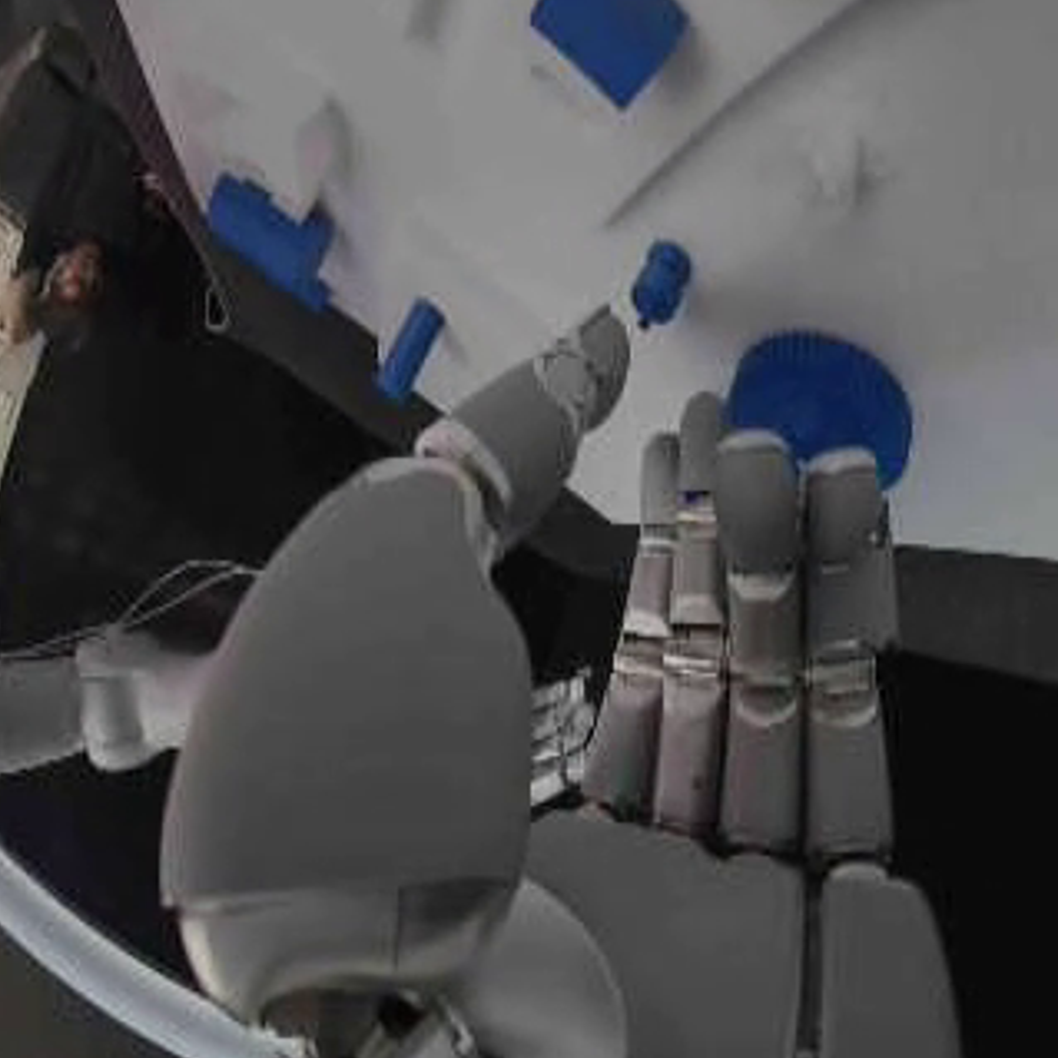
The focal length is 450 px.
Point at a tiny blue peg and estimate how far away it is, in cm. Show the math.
Position in the image: (658, 276)
Edge pixels: (639, 327), (679, 247)
Size in the image = sqrt((679 - 639)**2 + (327 - 247)**2) = 89 px
True size ~ 2.2 cm
Distance = focal length * true size / size in the image = 450 * 2.2 / 89 = 11.1 cm
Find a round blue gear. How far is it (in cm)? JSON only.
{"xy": [817, 389], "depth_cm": 10.8}
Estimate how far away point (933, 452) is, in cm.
11.3
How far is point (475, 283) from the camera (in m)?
0.162
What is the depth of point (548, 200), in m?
0.114
